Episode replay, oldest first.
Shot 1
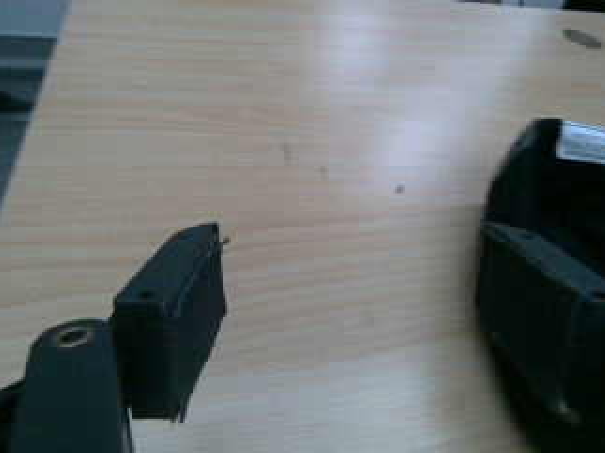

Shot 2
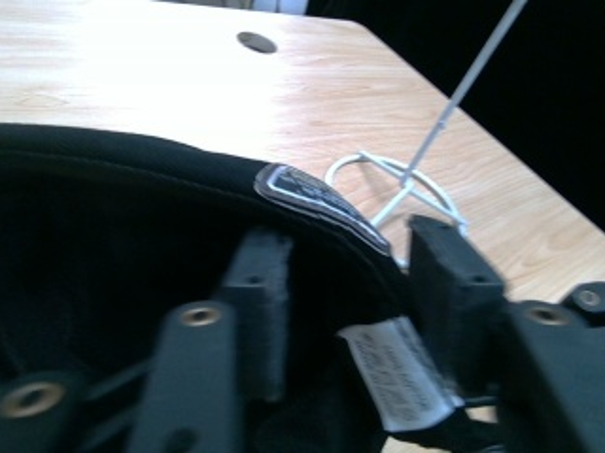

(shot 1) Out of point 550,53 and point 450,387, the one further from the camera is point 550,53.
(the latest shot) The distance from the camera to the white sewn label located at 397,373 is 0.093m.
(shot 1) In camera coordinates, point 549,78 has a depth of 0.393m.
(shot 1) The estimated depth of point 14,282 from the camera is 0.176m.
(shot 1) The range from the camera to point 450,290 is 0.208m.
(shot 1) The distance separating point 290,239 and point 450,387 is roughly 0.102m.
